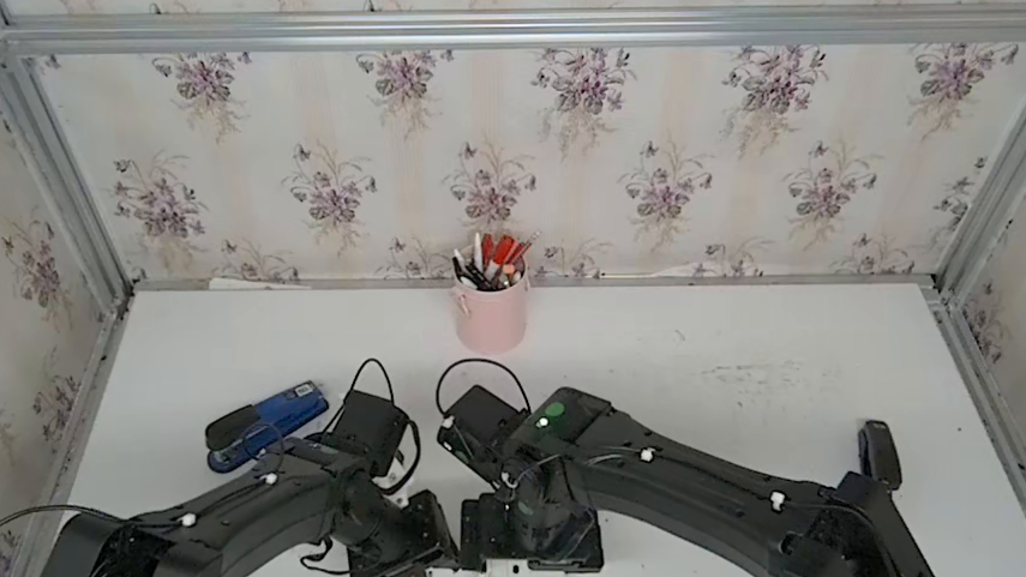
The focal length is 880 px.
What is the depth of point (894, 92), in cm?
106.7
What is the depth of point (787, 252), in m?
1.25
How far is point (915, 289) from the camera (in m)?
1.25
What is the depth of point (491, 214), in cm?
119.0
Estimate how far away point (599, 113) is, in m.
1.09
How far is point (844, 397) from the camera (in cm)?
112.8
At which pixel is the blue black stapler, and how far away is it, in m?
(237, 430), 1.018 m
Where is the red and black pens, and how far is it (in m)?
(495, 265), 1.111 m
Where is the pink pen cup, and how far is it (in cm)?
(495, 322), 114.8 cm
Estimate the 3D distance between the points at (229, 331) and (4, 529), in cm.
38.0
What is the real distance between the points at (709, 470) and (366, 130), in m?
0.69
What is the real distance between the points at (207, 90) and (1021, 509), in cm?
107.8
